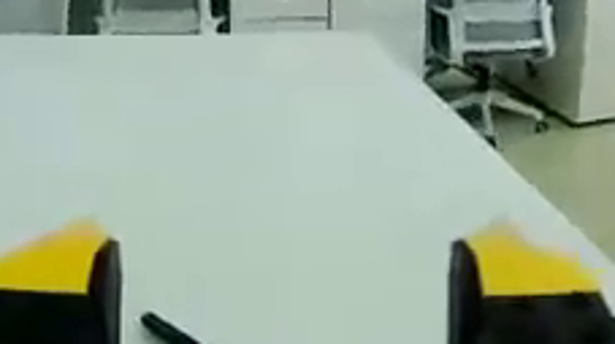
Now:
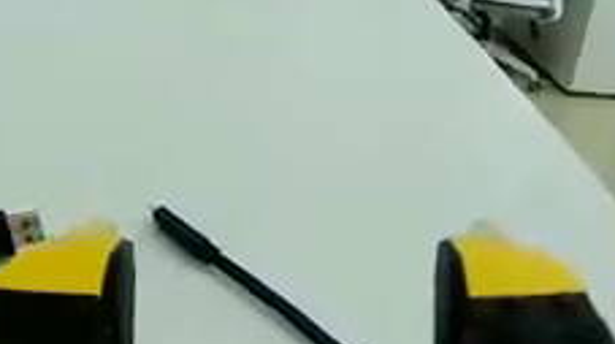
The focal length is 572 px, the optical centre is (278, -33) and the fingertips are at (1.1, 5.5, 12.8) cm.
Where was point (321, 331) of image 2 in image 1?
out of view
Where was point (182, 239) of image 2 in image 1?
[168, 337]
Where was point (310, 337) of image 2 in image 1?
out of view
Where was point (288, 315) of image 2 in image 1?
out of view
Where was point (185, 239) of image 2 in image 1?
[171, 338]
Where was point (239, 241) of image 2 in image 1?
[225, 340]
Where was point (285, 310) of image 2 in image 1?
out of view
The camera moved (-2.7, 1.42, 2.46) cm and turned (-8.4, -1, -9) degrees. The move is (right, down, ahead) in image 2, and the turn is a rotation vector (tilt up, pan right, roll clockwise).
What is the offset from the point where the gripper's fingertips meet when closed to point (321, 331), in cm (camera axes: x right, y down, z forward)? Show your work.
Match in image 1: out of view, so can't triangulate
Depth ≈ 16.1 cm
Right of the camera ≈ 1.4 cm
Down from the camera ≈ 12.0 cm
Offset = (right, down, depth) − fingertips = (1.4, 12.0, 16.1) − (1.1, 5.5, 12.8) = (0.3, 6.5, 3.3) cm
Between the fingers? no
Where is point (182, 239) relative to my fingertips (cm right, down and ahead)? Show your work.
Match in image 1: (168, 337)
Lens distortion: too large to triangulate
Depth ≈ 20.0 cm
Right of the camera ≈ -3.7 cm
Down from the camera ≈ 10.5 cm
Offset = (right, down, depth) − fingertips = (-3.7, 10.5, 20.0) − (1.1, 5.5, 12.8) = (-4.8, 5.0, 7.2) cm
Between the fingers? no
